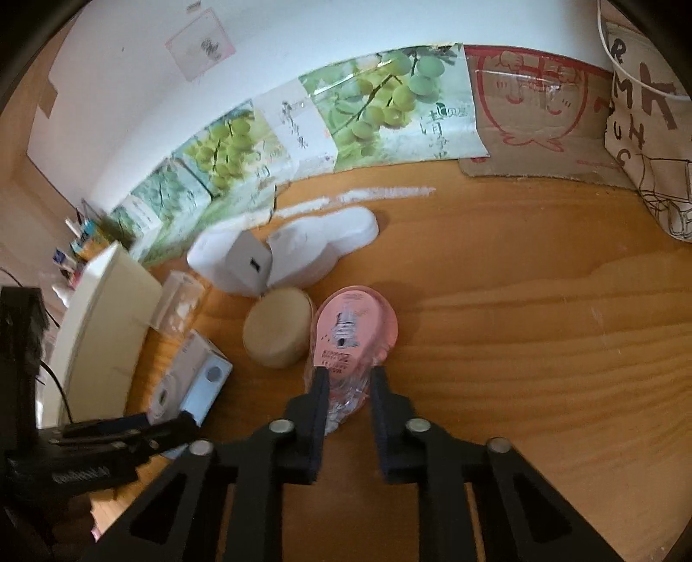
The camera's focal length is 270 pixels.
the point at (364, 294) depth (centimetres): 14.2
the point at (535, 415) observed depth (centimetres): 10.0
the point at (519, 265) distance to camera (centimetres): 13.9
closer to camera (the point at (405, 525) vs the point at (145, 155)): point at (405, 525)
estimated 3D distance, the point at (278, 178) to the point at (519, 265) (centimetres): 27.4
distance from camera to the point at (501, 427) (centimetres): 10.5
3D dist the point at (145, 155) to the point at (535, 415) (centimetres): 51.2
